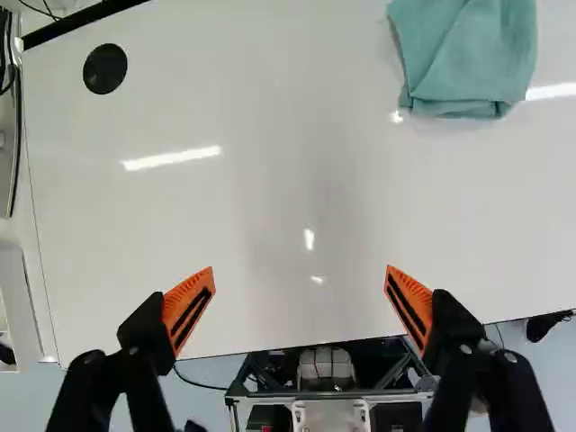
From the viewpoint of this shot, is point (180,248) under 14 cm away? no
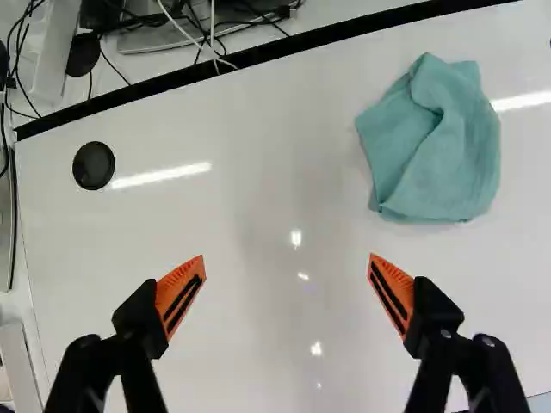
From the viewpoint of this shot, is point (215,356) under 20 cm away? no
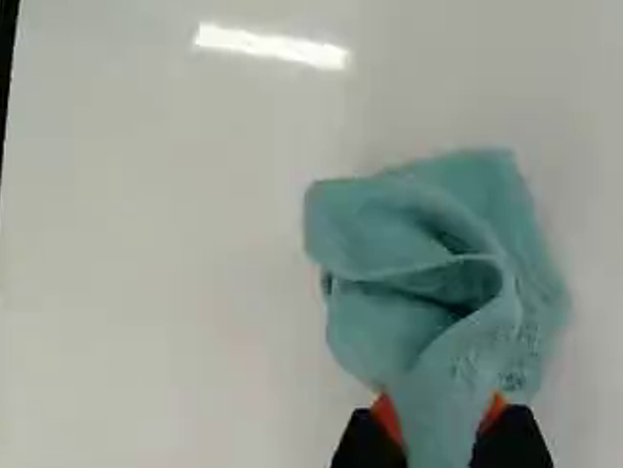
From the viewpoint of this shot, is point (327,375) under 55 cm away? yes
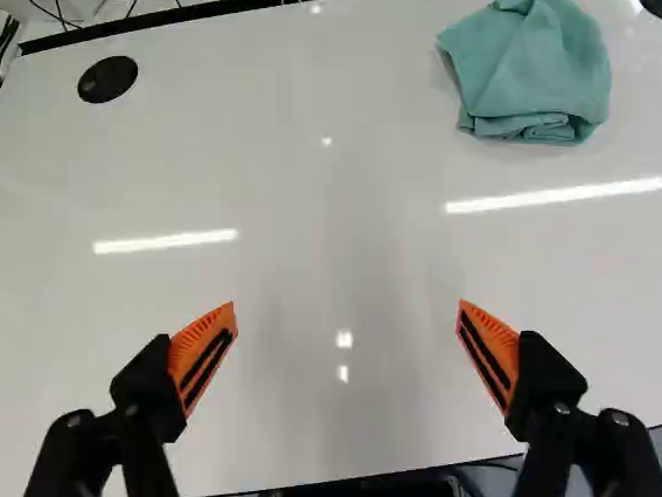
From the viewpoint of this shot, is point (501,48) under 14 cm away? no
